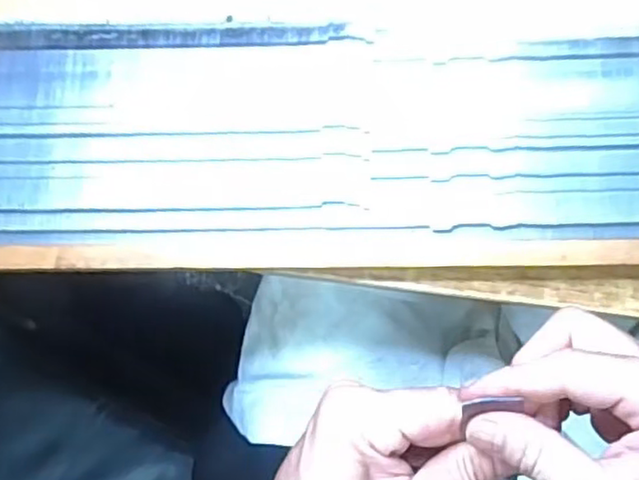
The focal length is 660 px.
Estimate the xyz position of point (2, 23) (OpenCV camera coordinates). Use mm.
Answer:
(-162, -114, 385)

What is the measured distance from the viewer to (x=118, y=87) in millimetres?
357

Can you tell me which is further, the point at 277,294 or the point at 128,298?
the point at 128,298

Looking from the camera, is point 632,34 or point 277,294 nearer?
point 632,34

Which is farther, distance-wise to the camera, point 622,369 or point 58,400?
point 58,400

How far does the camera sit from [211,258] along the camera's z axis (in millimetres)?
335

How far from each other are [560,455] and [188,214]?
0.684 feet

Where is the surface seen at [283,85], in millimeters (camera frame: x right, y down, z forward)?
(-15, -78, 343)

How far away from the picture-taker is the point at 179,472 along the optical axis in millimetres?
716

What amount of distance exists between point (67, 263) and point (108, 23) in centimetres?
12.9

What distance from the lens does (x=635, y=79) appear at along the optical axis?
0.309 m

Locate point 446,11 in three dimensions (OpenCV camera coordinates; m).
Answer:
(0.067, -0.117, 0.334)

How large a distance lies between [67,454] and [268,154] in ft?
1.752

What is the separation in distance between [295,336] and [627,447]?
0.977ft

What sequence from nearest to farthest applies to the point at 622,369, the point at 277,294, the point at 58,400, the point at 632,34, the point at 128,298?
1. the point at 622,369
2. the point at 632,34
3. the point at 277,294
4. the point at 58,400
5. the point at 128,298

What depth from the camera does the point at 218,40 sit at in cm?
35.7

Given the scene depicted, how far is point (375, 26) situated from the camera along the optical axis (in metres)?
0.339

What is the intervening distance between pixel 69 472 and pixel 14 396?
0.101 m

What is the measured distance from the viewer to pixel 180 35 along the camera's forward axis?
0.360m

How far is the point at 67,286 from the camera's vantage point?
107.8cm

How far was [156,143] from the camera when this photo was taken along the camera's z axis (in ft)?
1.148

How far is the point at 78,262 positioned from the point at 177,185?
0.191 ft

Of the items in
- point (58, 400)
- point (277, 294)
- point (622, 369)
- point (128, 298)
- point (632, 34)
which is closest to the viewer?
point (622, 369)
